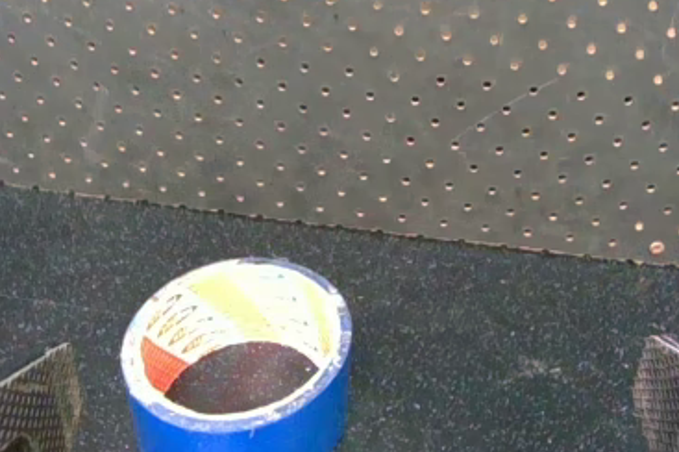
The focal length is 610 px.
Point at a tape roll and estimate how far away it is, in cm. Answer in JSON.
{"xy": [237, 339], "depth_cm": 30.0}
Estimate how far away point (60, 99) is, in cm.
37.8
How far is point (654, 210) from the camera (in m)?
0.353
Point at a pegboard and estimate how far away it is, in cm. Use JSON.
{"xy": [570, 45], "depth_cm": 31.8}
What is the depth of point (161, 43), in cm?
35.2
